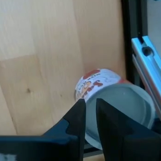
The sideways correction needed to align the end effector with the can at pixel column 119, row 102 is 0.029 metres right.
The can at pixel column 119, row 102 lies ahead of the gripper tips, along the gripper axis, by 0.019 metres.
